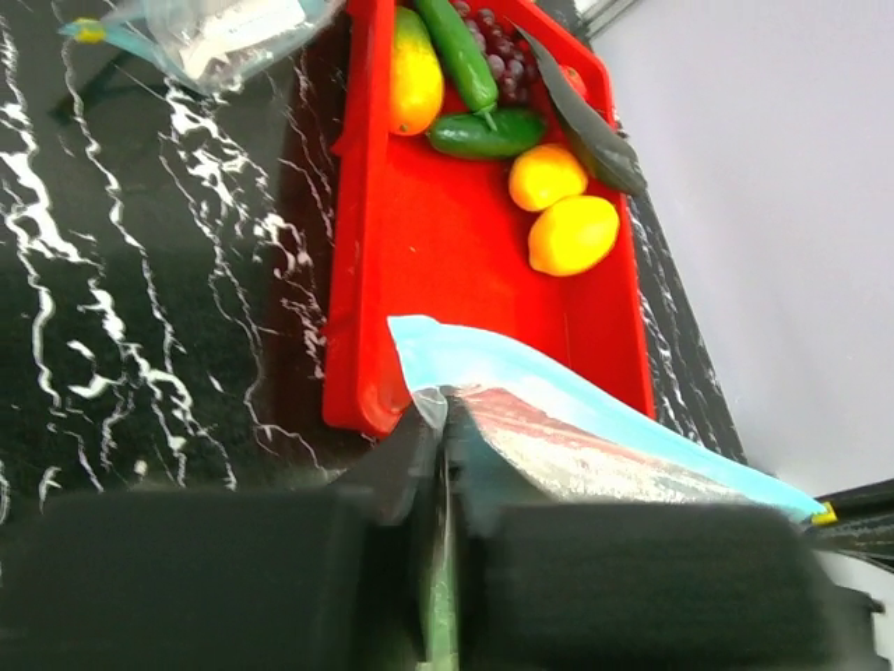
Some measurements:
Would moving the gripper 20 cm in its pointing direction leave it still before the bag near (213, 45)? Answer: Yes
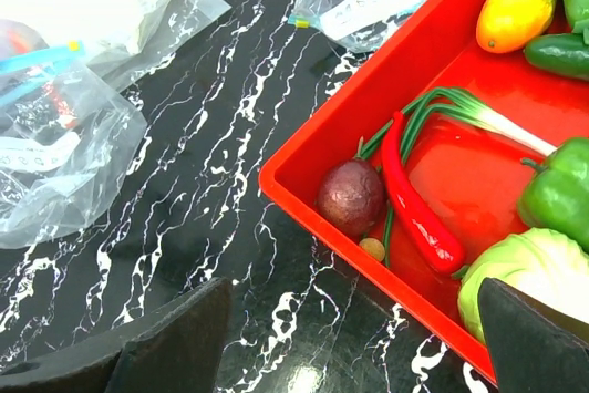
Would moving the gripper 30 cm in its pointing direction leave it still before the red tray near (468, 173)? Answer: No
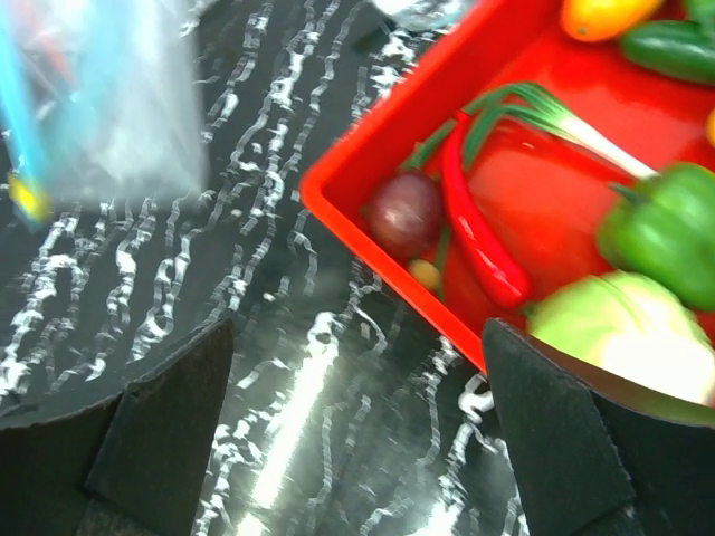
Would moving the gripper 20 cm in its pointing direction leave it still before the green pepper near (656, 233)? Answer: No
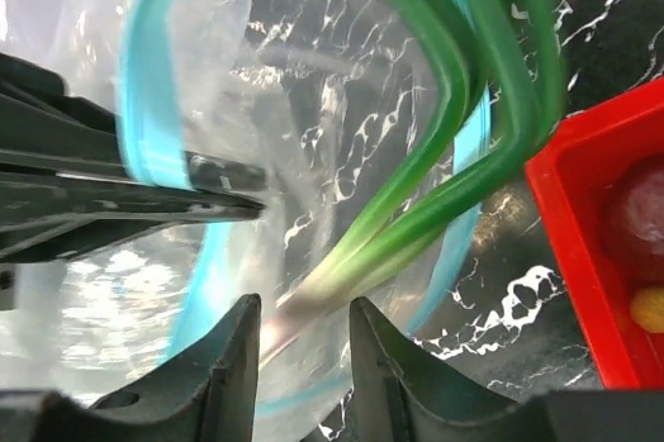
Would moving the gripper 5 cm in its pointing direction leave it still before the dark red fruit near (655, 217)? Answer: Yes
